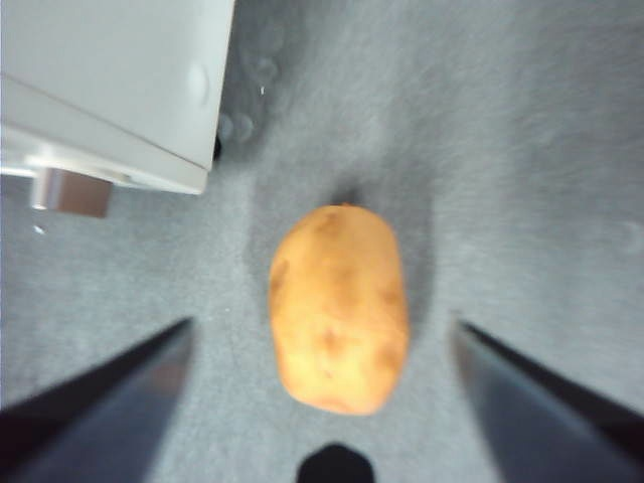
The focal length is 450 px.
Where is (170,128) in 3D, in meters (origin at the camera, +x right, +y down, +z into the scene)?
(-0.062, -0.044, 0.178)

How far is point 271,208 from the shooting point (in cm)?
25.0

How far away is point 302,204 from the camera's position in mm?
247

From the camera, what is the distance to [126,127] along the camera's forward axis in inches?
6.01

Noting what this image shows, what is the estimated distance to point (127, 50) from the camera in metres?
0.149

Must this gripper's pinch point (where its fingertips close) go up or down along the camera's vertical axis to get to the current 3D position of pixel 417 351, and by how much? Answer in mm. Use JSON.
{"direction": "down", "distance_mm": 31}

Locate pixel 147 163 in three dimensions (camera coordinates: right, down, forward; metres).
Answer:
(-0.068, -0.028, 0.168)

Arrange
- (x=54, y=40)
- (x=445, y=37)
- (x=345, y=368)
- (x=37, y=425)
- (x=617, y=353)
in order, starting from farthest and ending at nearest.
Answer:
(x=445, y=37)
(x=617, y=353)
(x=345, y=368)
(x=54, y=40)
(x=37, y=425)

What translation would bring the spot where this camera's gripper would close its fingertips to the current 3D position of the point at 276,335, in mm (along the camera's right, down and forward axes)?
(-23, 16, 63)

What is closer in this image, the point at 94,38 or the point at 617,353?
the point at 94,38

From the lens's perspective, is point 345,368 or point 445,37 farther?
point 445,37

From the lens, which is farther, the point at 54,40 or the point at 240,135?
the point at 240,135

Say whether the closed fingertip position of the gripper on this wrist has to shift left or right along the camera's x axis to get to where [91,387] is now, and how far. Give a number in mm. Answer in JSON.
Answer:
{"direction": "left", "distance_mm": 45}

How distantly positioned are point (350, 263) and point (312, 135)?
0.301ft

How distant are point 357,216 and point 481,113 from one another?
0.305 ft

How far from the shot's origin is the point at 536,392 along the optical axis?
0.301 feet

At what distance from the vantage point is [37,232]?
27.6 centimetres

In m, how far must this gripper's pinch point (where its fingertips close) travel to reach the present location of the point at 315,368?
0.059

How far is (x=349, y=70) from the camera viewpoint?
0.248 meters

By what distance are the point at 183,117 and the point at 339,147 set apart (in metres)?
0.089

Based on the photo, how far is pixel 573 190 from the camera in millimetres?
223

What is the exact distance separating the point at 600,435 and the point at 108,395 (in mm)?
86

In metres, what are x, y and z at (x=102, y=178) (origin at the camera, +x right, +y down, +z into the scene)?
(-0.090, -0.024, 0.180)

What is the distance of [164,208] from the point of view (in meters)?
0.262

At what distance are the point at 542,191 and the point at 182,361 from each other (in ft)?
0.618

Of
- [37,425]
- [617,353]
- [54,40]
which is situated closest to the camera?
[37,425]

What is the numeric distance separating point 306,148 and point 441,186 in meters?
0.075
